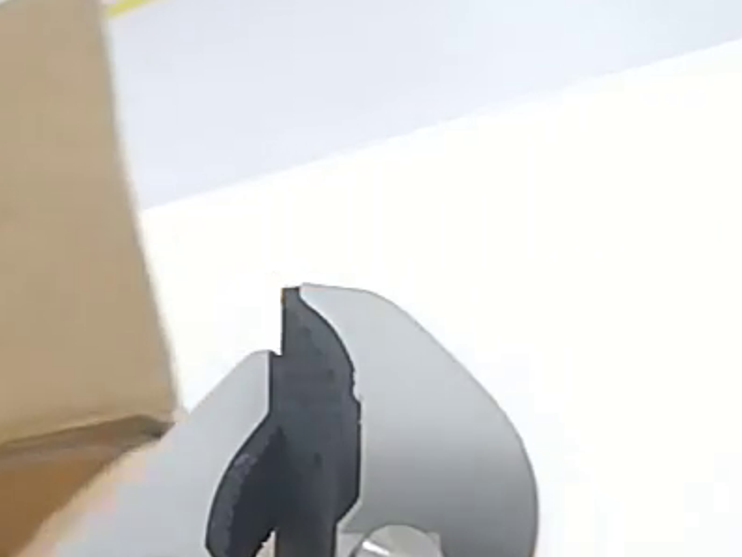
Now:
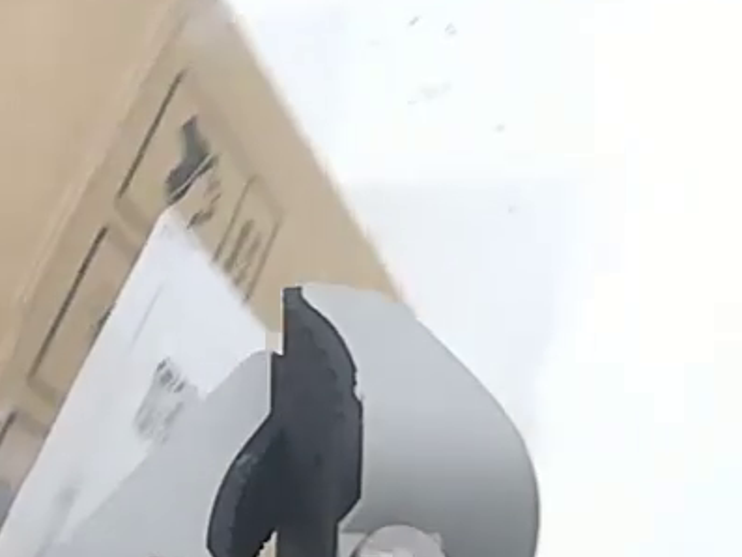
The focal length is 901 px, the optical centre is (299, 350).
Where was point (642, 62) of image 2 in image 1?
hidden
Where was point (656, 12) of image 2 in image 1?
hidden
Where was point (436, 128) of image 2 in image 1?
hidden
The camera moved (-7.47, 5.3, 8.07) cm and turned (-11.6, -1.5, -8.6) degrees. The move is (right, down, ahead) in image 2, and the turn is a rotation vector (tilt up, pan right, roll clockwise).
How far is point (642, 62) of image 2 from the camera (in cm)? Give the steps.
In image 1: hidden, so can't triangulate
Depth: about 32.6 cm
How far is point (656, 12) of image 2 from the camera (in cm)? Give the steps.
In image 1: hidden, so can't triangulate
Depth: about 33.5 cm
